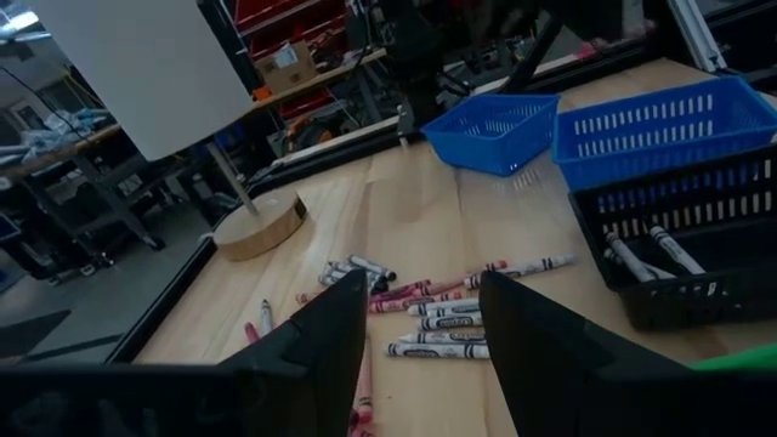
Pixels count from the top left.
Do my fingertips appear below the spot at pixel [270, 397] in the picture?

no

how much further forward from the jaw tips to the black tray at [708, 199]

roughly 0.175 m

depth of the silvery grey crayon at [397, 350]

roughly 0.302 m

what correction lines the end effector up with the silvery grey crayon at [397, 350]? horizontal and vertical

left: 0.006 m, down: 0.141 m

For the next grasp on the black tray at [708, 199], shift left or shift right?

right

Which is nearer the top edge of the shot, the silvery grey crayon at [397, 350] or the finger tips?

the finger tips

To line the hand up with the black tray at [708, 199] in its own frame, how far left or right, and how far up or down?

right: 0.219 m, down: 0.026 m

